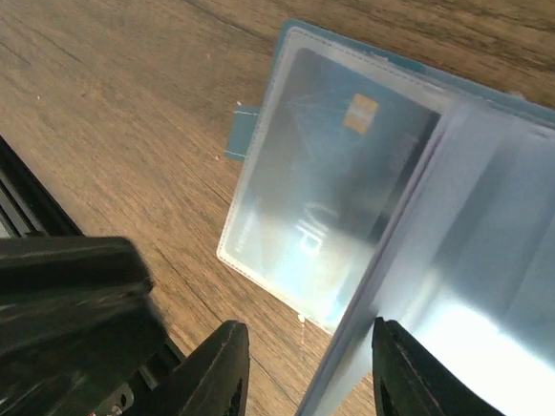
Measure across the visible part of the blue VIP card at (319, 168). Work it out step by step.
Actual size ~ 9.3 cm
Opposite edges: (262, 286), (373, 59)
Size in pixels = sqrt((373 - 262)**2 + (286 - 59)**2) = 253 px
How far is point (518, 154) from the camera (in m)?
0.096
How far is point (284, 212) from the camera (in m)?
0.135
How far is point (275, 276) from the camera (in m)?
0.144
